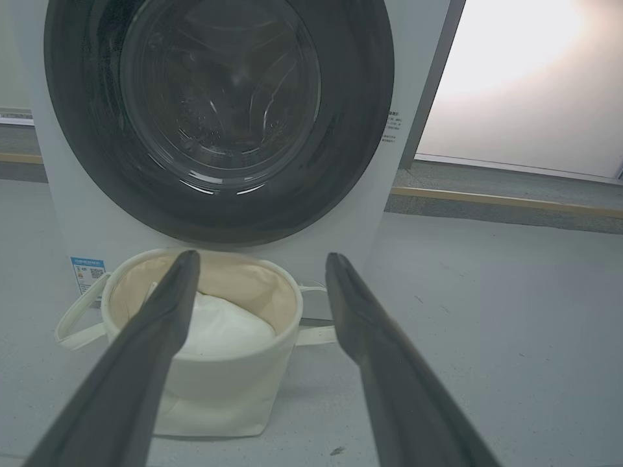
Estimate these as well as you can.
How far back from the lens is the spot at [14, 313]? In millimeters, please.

631 mm

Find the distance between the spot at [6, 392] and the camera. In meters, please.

0.492 m

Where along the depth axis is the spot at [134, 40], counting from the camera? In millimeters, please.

418 mm

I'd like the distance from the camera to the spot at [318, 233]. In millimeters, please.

617 mm

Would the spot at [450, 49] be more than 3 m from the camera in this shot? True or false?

false

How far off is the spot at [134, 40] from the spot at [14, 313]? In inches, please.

25.8 in

